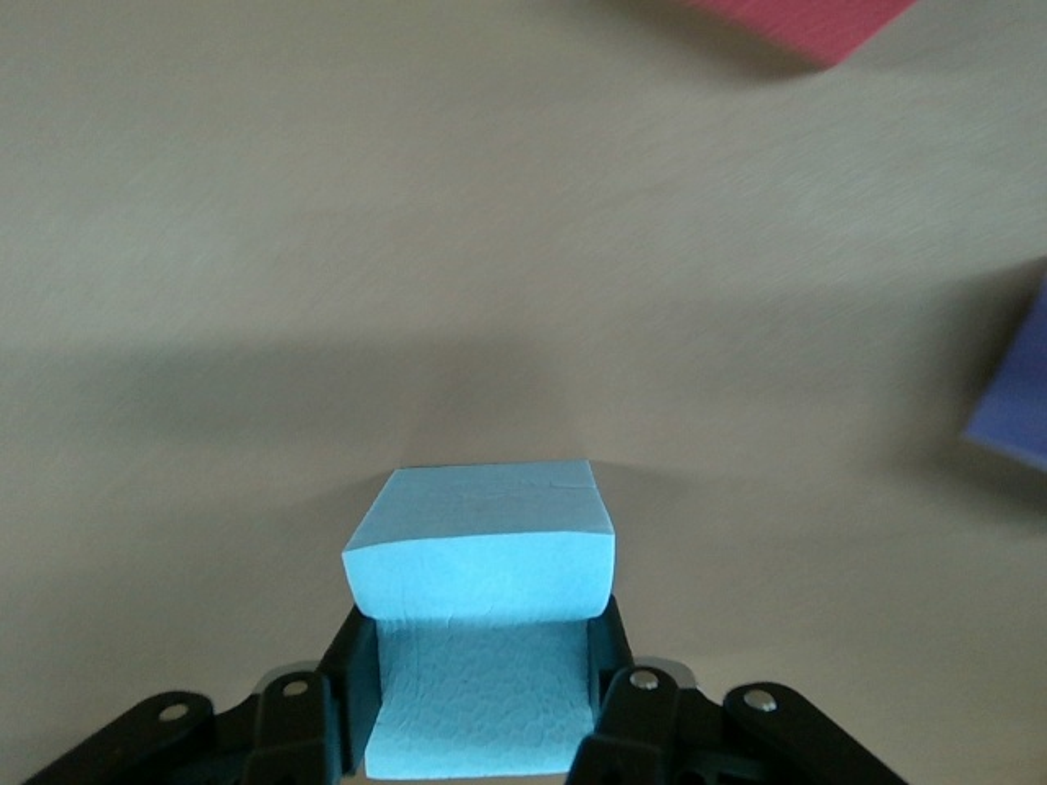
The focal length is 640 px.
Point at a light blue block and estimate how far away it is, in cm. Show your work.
Pixel: (481, 565)
Edge pixels: (378, 625), (594, 615)
Apparent size = √((594 - 378)² + (625 - 615)²) = 216 px
Actual size ≈ 4.8 cm
Distance = focal length × actual size / apparent size = 640 × 4.8 / 216 = 14.2 cm
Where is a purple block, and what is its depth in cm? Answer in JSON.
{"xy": [1008, 424], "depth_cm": 17.8}
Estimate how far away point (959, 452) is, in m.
0.192
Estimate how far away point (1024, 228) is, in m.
0.182
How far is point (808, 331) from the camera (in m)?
0.187
